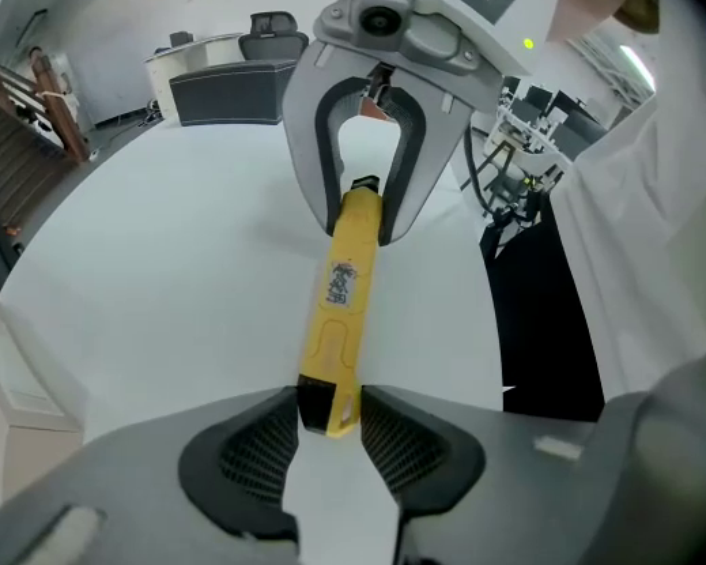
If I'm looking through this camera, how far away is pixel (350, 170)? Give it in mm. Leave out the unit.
229

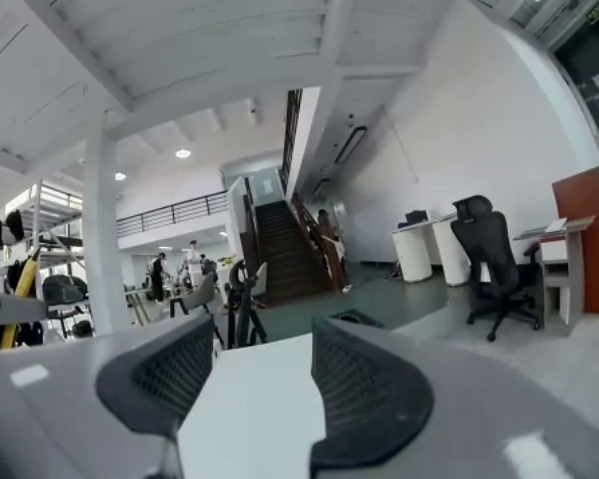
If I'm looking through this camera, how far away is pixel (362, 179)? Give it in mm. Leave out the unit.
4047

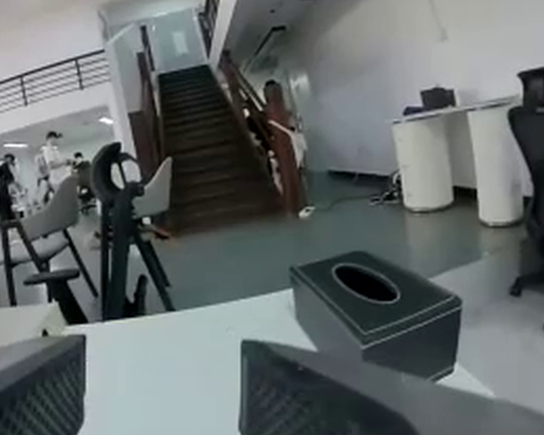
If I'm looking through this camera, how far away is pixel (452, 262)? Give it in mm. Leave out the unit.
1670

